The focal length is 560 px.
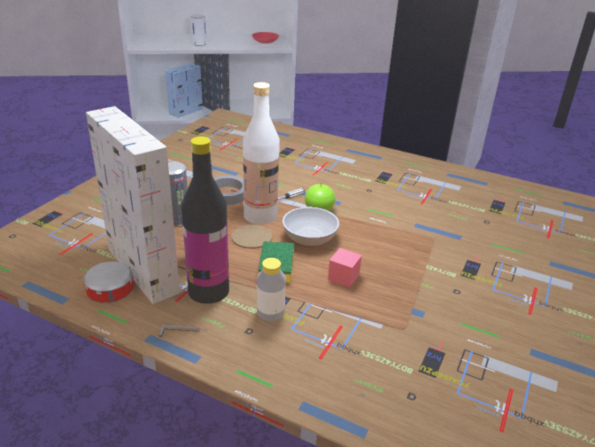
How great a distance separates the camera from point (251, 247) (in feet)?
3.812

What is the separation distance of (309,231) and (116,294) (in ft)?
1.400

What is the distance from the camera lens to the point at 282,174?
1451 mm

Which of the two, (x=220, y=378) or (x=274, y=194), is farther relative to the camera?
(x=274, y=194)

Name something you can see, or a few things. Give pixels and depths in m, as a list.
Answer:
- box (135, 200): 0.907 m
- bottle (260, 162): 1.163 m
- bowl (310, 225): 1.232 m
- hex key (177, 328): 0.952 m

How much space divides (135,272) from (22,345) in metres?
1.022

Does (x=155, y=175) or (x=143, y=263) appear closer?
(x=155, y=175)

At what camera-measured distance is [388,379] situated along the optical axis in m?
0.883

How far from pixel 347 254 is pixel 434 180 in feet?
1.589

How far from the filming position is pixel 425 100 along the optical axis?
2.166 metres

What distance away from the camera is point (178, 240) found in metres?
1.177

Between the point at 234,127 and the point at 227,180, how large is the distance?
0.373 m

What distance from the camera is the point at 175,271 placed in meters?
1.003

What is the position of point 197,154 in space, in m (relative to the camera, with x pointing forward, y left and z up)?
(0.884, 0.158, 0.108)

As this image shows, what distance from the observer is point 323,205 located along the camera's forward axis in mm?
1252

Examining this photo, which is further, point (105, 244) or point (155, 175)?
point (105, 244)

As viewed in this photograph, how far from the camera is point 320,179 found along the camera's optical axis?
4.706 feet

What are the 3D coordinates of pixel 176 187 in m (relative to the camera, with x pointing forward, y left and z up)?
(1.166, 0.250, 0.074)
